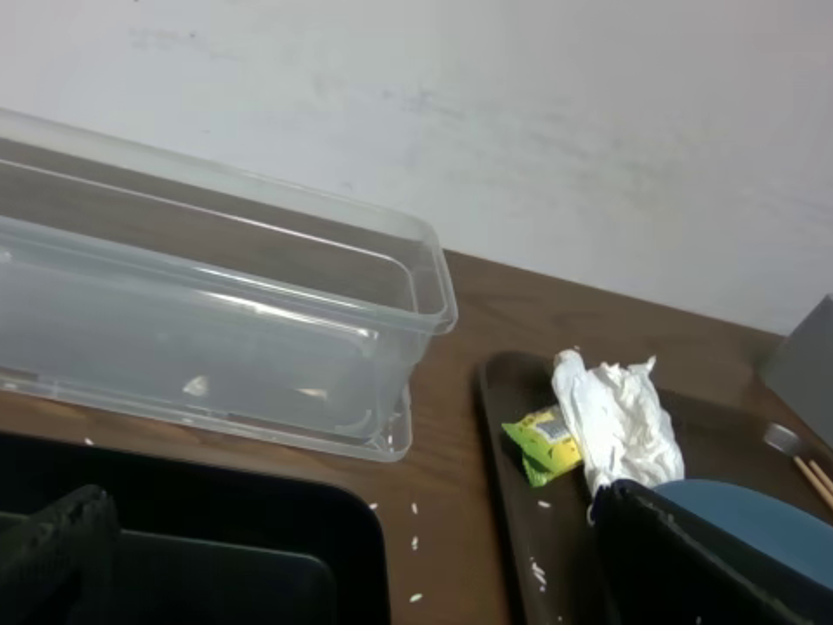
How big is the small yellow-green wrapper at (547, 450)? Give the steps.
True size ≈ 4.3 cm
Edge pixels: (529, 413), (559, 475)
Size in the image = √((559 − 529)² + (475 − 413)²) = 69 px
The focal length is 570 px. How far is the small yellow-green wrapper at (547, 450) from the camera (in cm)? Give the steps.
Depth = focal length × true size / size in the image = 570 × 4.3 / 69 = 35.5 cm
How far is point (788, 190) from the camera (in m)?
0.60
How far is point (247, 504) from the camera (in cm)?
24.8
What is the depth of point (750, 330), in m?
0.68
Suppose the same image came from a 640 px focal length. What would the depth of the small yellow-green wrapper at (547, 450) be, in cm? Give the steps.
Depth = focal length × true size / size in the image = 640 × 4.3 / 69 = 39.9 cm
